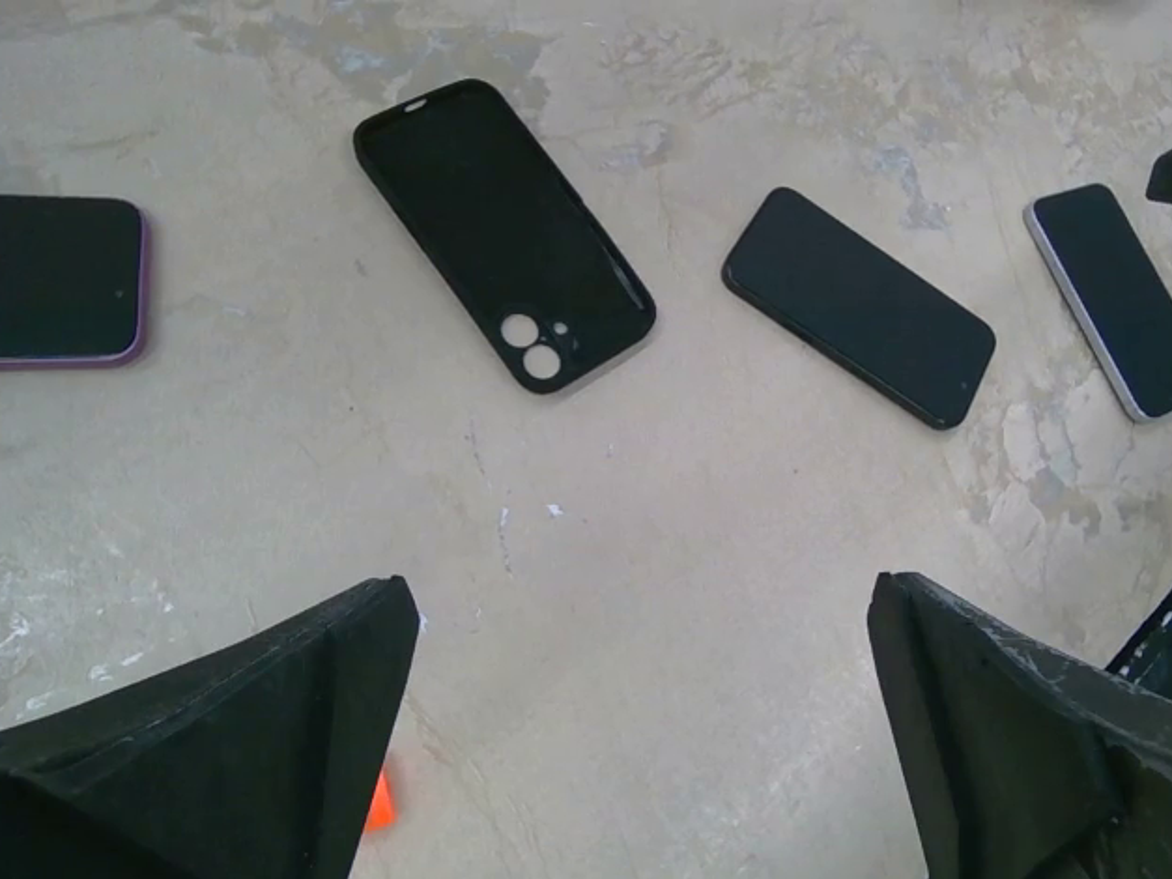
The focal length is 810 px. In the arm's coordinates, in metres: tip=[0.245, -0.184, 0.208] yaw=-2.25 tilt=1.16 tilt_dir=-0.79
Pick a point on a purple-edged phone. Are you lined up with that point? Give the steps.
Purple-edged phone: pixel (12, 270)
Spot straight below the gripper: (537, 660)
Gap right in the picture: about -0.210 m
Gap up in the picture: about 0.138 m
Picture right, in the arm's axes = (cos(yaw), sin(yaw)) = (cos(-2.25), sin(-2.25)) = (-0.628, -0.778)
Picture up, in the arm's axes = (-sin(yaw), cos(yaw)) = (0.778, -0.628)
Move = gap right * picture right + gap up * picture up = -0.210 * (-0.628, -0.778) + 0.138 * (0.778, -0.628) = (0.239, 0.077) m
New position = tip + move = (0.245, -0.184) + (0.239, 0.077) = (0.484, -0.107) m
Length of the move = sqrt(0.239^2 + 0.077^2) = 0.251 m
Lined up (within 0.02 m)? 0.251 >= 0.02, so no
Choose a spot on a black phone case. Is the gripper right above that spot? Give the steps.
Black phone case: pixel (606, 331)
Spot straight below the gripper: (537, 660)
Gap right in the picture: about 0.021 m
Gap up in the picture: about 0.148 m
Picture right, in the arm's axes = (cos(yaw), sin(yaw)) = (cos(-2.25), sin(-2.25)) = (-0.628, -0.778)
Picture up, in the arm's axes = (-sin(yaw), cos(yaw)) = (0.778, -0.628)
Move = gap right * picture right + gap up * picture up = 0.021 * (-0.628, -0.778) + 0.148 * (0.778, -0.628) = (0.102, -0.109) m
New position = tip + move = (0.245, -0.184) + (0.102, -0.109) = (0.347, -0.293) m
Length of the move = sqrt(0.102^2 + (-0.109)^2) = 0.149 m
Lined up (within 0.02 m)? 0.149 >= 0.02, so no
